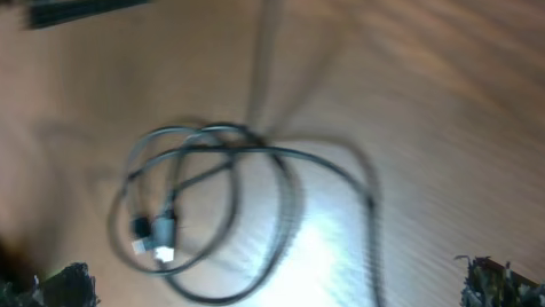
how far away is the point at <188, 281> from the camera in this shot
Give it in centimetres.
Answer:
31.1cm
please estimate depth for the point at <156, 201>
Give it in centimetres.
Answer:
32.5cm
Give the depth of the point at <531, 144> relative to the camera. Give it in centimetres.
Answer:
20.2cm
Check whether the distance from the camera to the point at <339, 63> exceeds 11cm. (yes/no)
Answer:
Yes
